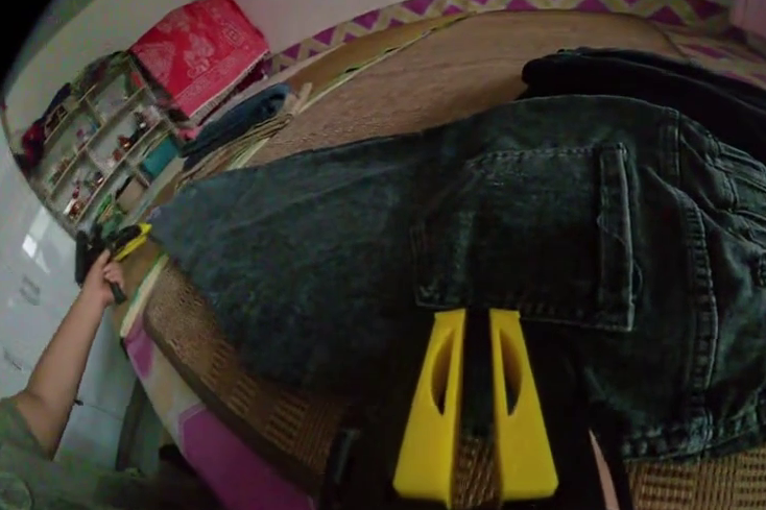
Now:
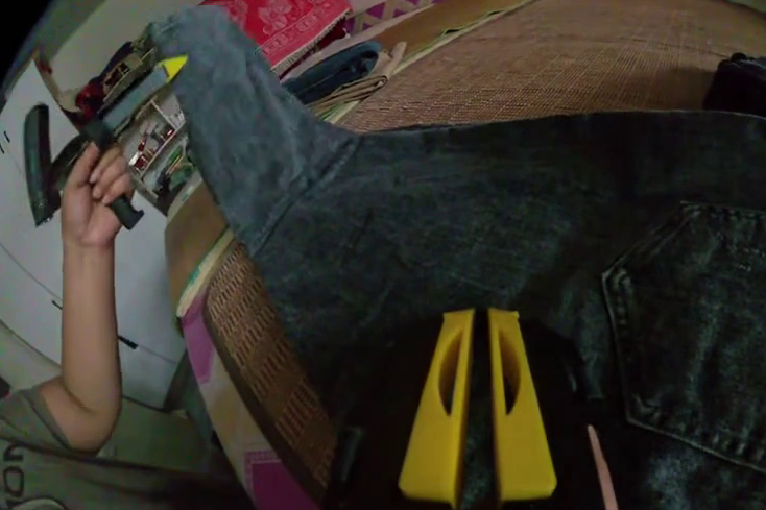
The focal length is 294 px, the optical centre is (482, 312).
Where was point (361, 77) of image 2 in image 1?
[270, 117]
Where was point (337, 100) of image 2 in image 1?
[250, 139]
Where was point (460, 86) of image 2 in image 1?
[347, 117]
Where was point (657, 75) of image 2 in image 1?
[499, 84]
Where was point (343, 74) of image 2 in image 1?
[255, 115]
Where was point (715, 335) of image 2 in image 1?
[481, 235]
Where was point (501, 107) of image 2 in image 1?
[371, 129]
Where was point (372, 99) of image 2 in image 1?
[279, 135]
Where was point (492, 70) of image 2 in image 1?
[373, 101]
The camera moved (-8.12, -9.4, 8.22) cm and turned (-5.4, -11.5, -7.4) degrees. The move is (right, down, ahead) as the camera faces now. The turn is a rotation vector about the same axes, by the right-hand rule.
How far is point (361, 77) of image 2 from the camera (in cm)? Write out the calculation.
In image 1: (270, 117)
Lens distortion: too large to triangulate
Depth: about 49.3 cm
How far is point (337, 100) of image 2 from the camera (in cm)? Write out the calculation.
In image 1: (250, 139)
Lens distortion: too large to triangulate
Depth: about 50.5 cm
